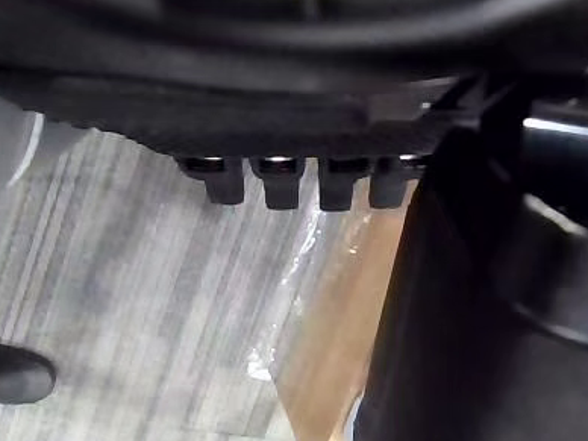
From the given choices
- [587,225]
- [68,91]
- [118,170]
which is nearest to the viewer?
[587,225]

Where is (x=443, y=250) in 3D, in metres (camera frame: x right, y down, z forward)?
(0.019, 0.004, 0.057)

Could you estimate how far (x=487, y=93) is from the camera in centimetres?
5.5

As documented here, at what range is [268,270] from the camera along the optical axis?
0.674m

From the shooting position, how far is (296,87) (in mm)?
57

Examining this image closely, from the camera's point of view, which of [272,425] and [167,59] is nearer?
[167,59]

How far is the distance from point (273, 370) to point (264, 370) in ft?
0.050

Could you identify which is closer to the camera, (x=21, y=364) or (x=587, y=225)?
(x=587, y=225)

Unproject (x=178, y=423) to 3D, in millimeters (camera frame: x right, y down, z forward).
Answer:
(-180, 316, 695)

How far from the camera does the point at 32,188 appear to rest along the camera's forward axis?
569 millimetres

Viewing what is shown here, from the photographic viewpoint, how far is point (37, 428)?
63.7 centimetres

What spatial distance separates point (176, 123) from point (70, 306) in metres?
0.617

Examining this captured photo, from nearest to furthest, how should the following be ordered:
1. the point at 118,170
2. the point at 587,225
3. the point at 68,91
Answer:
the point at 587,225 < the point at 68,91 < the point at 118,170

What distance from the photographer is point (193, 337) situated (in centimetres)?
66.6

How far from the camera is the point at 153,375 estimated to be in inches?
26.13

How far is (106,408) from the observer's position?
25.87 inches

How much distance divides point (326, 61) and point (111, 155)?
582 mm

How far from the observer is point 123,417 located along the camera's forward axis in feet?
2.189

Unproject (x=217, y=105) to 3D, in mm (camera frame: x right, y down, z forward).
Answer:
(-11, -17, 67)

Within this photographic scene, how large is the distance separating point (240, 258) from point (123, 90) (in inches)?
23.62

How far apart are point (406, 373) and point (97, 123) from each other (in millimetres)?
66

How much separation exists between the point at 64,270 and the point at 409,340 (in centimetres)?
62.6

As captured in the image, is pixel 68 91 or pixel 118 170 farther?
pixel 118 170
